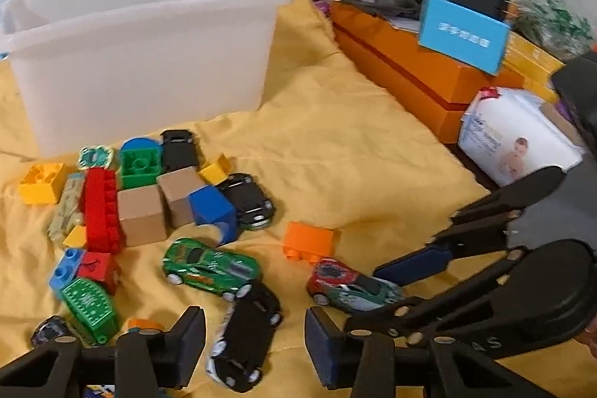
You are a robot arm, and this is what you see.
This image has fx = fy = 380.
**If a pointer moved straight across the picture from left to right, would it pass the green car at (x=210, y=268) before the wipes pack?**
yes

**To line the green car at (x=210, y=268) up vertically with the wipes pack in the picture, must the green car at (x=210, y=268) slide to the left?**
no

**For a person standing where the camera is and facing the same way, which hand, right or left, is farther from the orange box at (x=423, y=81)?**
left

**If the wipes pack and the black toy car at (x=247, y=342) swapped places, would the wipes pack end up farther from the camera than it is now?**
no

